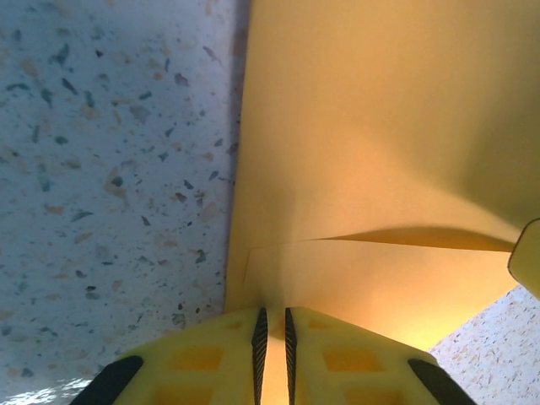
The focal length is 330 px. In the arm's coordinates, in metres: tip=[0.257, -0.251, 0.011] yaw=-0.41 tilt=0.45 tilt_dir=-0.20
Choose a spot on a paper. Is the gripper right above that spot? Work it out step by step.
Paper: pixel (391, 120)
Going straight down, the gripper lands at: (274, 322)
Gap right in the image ≈ 0.032 m
Gap up in the image ≈ 0.054 m
Image right, in the arm's axes = (cos(yaw), sin(yaw)) = (cos(-0.41), sin(-0.41)) = (0.917, -0.399)
Image up, in the arm's axes = (-sin(yaw), cos(yaw)) = (0.399, 0.917)
Move = gap right * image right + gap up * image up = 0.032 * (0.917, -0.399) + 0.054 * (0.399, 0.917) = (0.051, 0.037) m
Goal = tip + move = (0.257, -0.251) + (0.051, 0.037) = (0.308, -0.214) m
Distance to move = sqrt(0.051^2 + 0.037^2) = 0.063 m
Lined up (within 0.02 m)? 0.063 >= 0.02, so no
